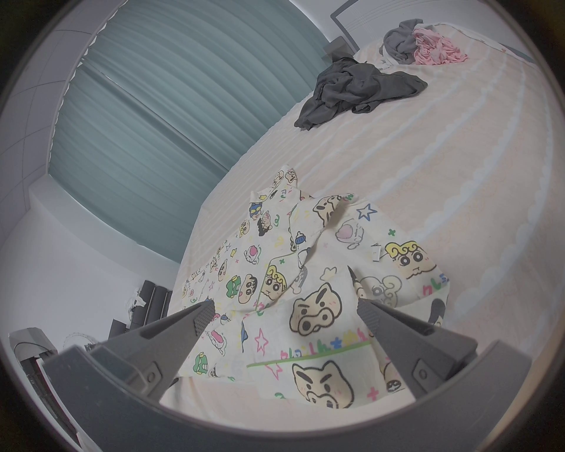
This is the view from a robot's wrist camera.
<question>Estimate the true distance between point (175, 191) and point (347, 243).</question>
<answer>Somewhere around 1.886 metres.</answer>
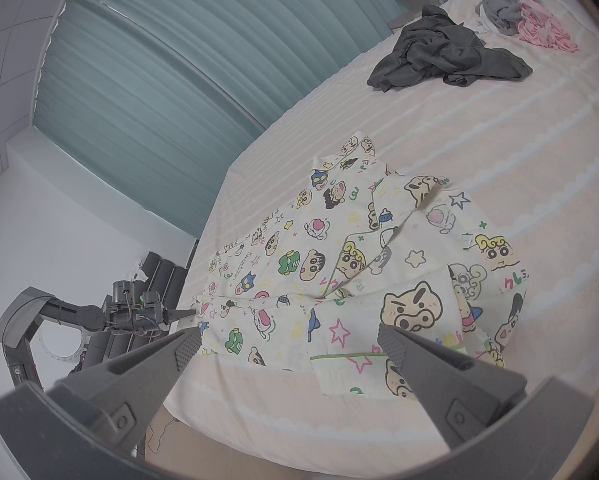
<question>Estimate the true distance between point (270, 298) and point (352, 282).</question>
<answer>Somewhere around 0.133 metres.</answer>
